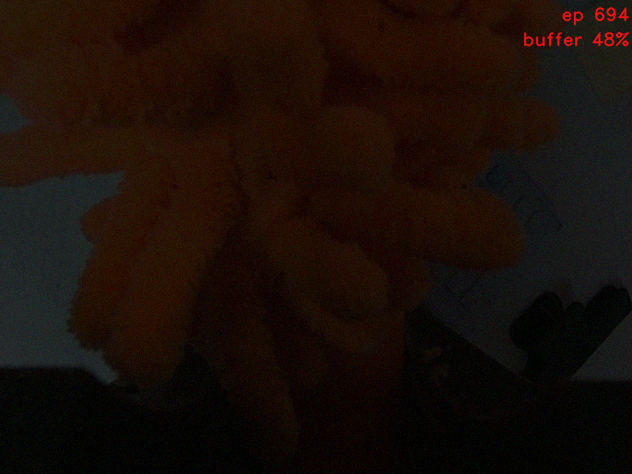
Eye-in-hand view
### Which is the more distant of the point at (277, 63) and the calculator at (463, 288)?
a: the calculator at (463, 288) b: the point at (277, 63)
a

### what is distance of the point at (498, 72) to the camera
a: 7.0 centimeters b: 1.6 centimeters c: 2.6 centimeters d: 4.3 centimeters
a

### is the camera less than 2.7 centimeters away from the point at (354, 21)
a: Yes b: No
b

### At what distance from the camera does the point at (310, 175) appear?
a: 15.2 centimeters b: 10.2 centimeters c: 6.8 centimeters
c

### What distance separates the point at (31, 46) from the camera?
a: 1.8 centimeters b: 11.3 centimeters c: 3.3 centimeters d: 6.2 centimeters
d

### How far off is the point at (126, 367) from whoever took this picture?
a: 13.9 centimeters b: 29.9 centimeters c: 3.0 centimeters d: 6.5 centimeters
d

